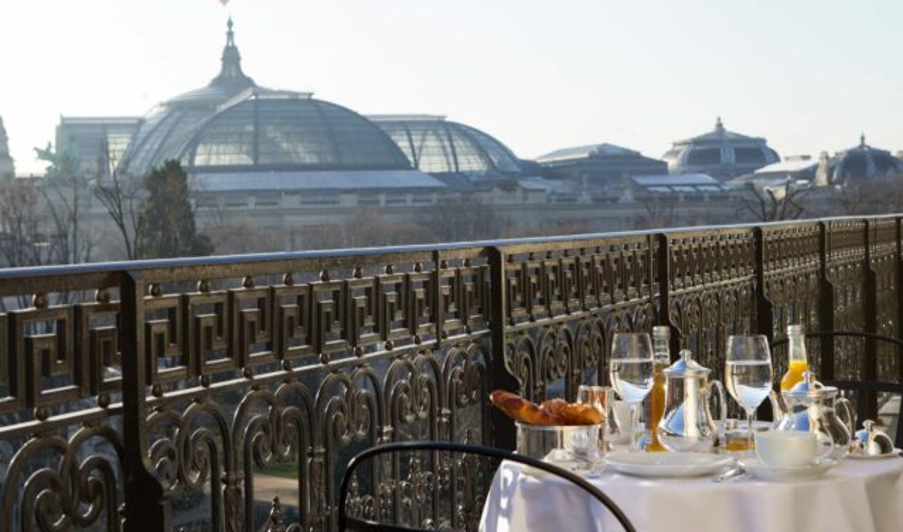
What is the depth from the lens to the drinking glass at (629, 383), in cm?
378.5
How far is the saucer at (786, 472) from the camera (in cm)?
341.6
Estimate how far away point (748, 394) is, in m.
3.76
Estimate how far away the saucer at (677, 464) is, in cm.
346.7
